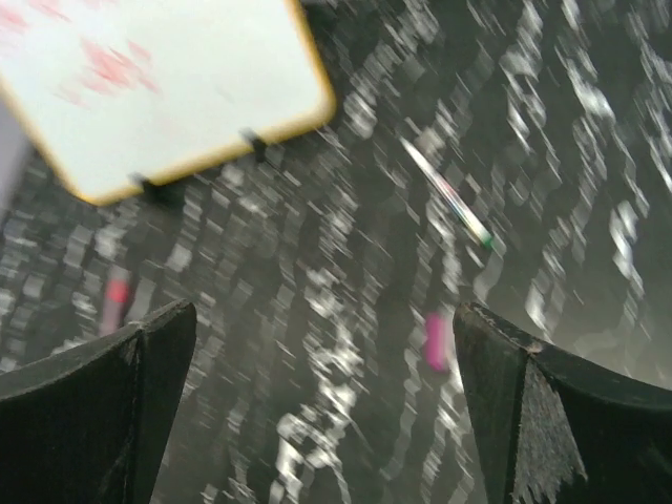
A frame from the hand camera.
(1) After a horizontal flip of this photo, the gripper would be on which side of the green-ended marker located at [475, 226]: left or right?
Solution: Right.
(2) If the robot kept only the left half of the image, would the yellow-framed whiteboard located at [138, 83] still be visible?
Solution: Yes.
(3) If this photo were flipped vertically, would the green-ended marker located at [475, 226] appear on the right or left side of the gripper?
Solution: Right.
